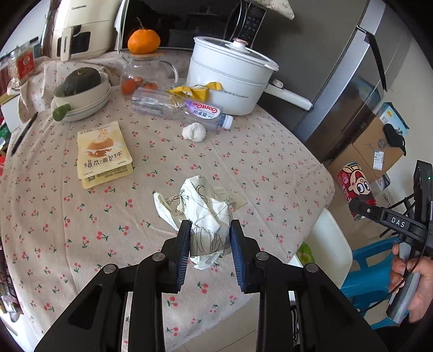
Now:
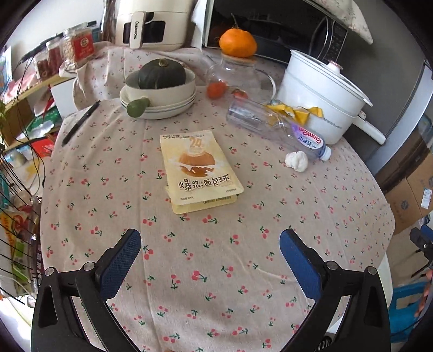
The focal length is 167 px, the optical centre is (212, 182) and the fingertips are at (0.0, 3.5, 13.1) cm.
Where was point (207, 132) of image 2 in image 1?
[114, 123]
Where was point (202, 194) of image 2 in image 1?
[100, 168]
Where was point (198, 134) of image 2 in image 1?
[106, 126]
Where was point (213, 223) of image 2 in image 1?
[112, 192]
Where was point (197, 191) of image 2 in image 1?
[96, 167]
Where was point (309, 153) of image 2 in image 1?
[207, 124]
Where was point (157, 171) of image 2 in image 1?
[75, 160]
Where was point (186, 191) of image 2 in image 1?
[88, 169]
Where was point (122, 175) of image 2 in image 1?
[51, 168]
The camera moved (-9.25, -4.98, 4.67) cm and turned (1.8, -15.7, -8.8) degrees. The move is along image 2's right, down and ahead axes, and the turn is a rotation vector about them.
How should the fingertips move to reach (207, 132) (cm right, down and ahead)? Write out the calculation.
Same point in image 1: (114, 123)
Lens distortion: too large to triangulate
Depth: about 29.7 cm
Right of the camera: about -0.7 cm
Down from the camera: about -9.2 cm
From the fingertips = (right, down, depth) - fingertips = (-0.7, -9.2, 29.7) - (0.0, 3.5, 13.1) = (-0.7, -12.7, 16.6) cm
Between the fingers? no
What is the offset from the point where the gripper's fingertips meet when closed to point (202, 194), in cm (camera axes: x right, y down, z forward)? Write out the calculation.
Same point in image 1: (100, 168)
Lens distortion: too large to triangulate
Depth: about 20.7 cm
Right of the camera: about -1.1 cm
Down from the camera: about 1.4 cm
From the fingertips = (right, down, depth) - fingertips = (-1.1, 1.4, 20.7) - (0.0, 3.5, 13.1) = (-1.1, -2.1, 7.6) cm
Between the fingers? no
